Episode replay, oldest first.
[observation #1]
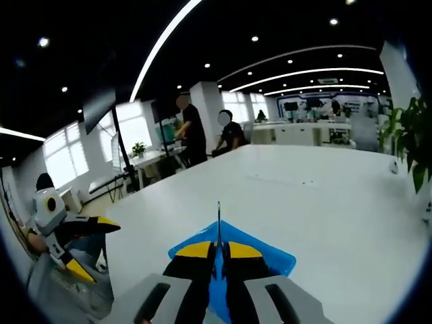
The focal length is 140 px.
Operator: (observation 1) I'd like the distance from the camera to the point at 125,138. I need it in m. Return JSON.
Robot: {"estimate_m": 3.33}
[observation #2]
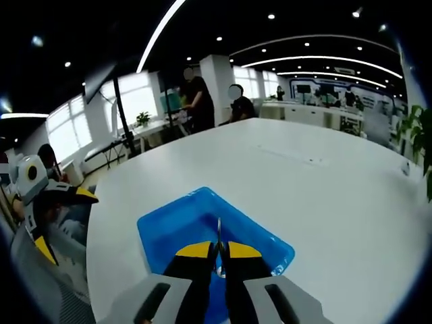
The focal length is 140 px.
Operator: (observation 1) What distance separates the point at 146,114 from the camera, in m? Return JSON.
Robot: {"estimate_m": 3.62}
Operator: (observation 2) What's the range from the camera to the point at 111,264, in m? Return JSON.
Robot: {"estimate_m": 0.15}
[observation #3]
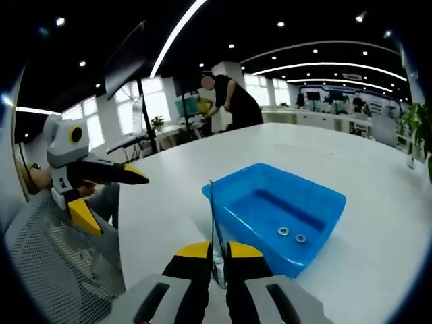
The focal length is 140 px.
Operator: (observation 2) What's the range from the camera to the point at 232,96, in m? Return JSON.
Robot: {"estimate_m": 2.00}
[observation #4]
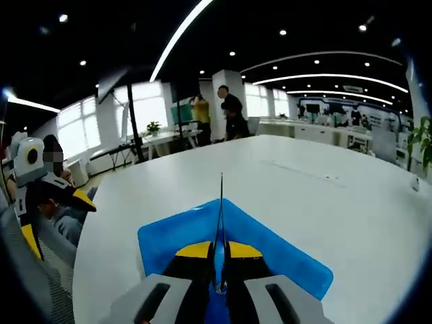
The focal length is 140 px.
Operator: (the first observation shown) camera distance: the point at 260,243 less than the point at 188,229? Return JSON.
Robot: {"estimate": true}
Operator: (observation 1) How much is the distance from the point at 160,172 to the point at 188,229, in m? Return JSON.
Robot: {"estimate_m": 2.57}
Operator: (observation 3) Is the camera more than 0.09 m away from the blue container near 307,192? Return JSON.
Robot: {"estimate": true}
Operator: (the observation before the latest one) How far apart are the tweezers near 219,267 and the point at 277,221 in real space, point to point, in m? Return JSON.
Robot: {"estimate_m": 0.10}
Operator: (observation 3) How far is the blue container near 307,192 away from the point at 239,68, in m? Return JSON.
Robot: {"estimate_m": 4.45}
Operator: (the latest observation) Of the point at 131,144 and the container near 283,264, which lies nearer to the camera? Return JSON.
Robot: {"estimate": "container near 283,264"}
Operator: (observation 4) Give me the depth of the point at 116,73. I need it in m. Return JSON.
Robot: {"estimate_m": 0.50}
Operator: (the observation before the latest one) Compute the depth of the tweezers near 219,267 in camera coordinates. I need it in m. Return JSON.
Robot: {"estimate_m": 0.14}
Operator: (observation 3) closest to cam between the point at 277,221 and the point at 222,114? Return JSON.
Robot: {"estimate": "point at 277,221"}
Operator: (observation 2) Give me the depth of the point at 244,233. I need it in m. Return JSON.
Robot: {"estimate_m": 0.16}
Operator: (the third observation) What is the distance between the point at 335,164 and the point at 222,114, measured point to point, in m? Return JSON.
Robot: {"estimate_m": 4.07}
